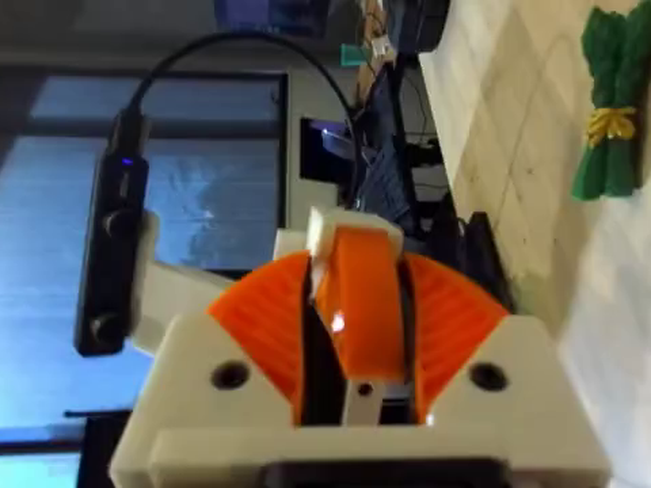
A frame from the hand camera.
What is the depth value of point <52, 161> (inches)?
That's 124.1 in.
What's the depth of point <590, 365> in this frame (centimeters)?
30.4 cm from the camera.
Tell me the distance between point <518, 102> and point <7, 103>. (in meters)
Straight line: 3.846 m.
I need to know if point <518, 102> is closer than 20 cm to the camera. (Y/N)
N
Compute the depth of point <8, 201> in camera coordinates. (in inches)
I'd say 117.1 in.
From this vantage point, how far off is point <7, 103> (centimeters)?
I'd estimate 338.5 cm.
